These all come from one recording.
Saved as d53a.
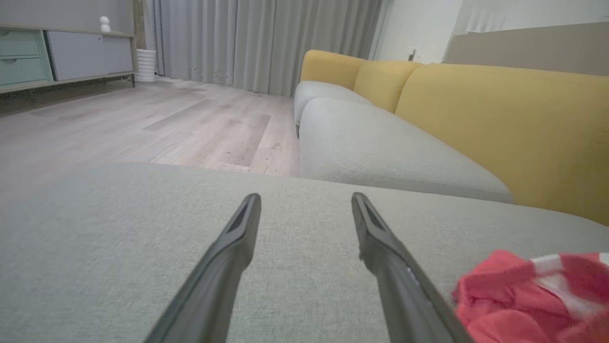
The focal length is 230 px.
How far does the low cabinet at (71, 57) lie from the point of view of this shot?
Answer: approx. 1.58 m
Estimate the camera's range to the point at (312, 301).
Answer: approx. 0.19 m
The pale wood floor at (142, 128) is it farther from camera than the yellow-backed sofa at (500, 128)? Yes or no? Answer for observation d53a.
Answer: yes
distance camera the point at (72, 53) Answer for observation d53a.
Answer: approx. 1.58 m
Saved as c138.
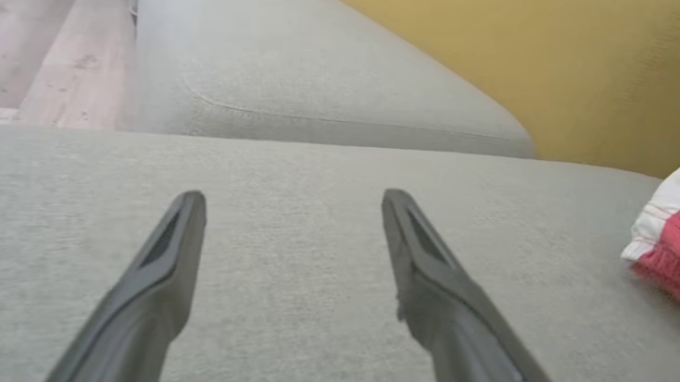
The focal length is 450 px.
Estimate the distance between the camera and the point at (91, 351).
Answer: approx. 0.06 m
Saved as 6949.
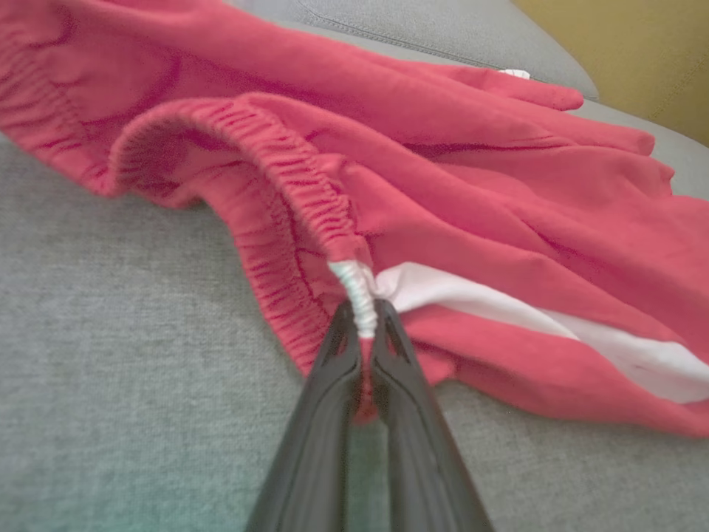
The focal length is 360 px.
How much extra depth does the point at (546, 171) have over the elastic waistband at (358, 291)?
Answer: approx. 0.07 m
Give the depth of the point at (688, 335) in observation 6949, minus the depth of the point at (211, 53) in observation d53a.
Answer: -3.06 m
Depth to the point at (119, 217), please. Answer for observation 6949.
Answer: approx. 0.11 m
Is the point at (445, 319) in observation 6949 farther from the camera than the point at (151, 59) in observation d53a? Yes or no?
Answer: no
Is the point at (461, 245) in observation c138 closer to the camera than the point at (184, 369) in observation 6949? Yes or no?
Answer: no
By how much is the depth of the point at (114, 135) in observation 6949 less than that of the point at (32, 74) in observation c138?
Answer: 1.01 m
